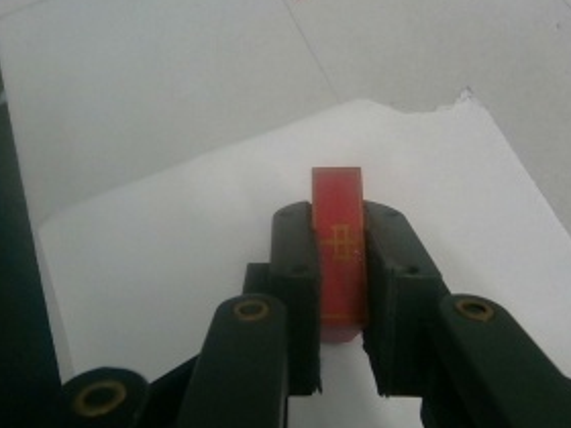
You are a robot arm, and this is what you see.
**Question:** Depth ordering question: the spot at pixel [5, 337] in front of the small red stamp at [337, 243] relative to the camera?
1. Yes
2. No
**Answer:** 2

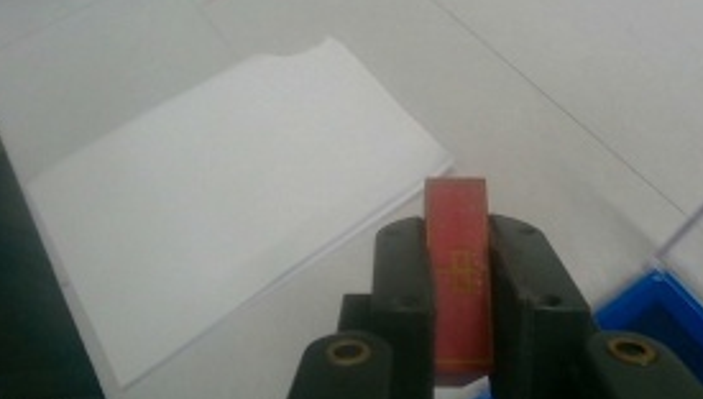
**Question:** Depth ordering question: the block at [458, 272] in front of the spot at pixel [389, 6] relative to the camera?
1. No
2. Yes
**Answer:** 2

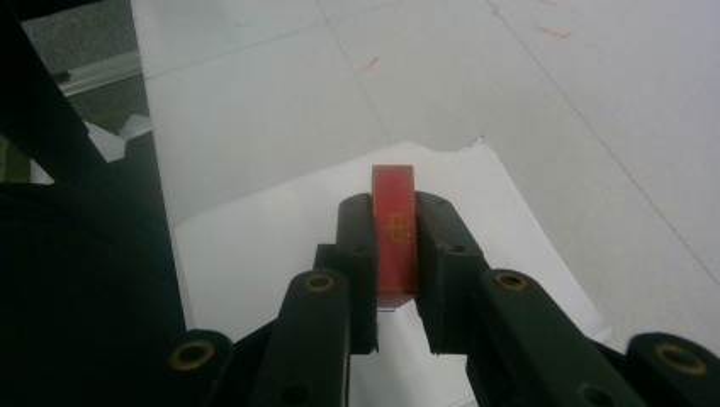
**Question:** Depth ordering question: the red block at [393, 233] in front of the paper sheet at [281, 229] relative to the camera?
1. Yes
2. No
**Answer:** 1

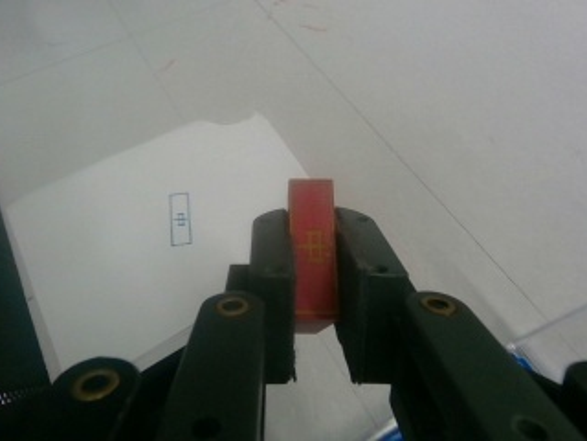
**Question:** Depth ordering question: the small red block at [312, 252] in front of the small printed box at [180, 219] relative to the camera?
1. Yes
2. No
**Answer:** 1

